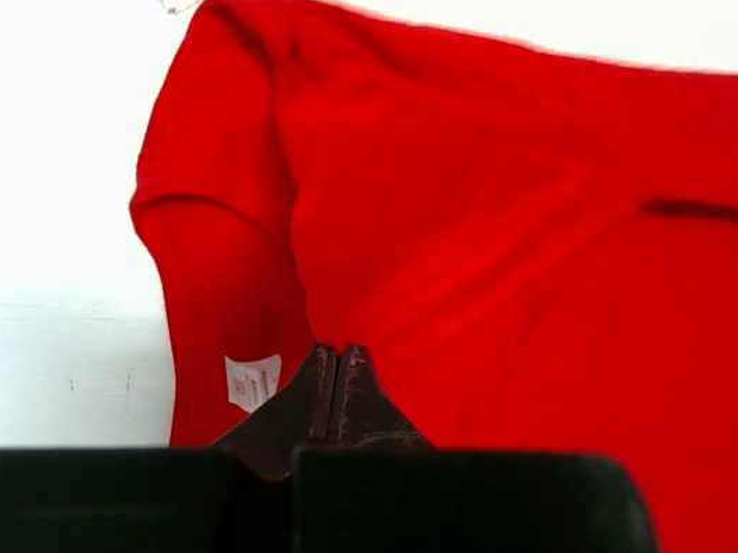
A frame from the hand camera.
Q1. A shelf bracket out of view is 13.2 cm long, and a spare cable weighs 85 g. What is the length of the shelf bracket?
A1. The shelf bracket is 13.2 cm long.

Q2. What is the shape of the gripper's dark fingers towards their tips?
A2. They taper to a narrow end.

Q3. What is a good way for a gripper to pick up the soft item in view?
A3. Pinch a fold and lift gently

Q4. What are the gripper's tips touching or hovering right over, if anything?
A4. The red fabric

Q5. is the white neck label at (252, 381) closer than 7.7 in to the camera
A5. No.

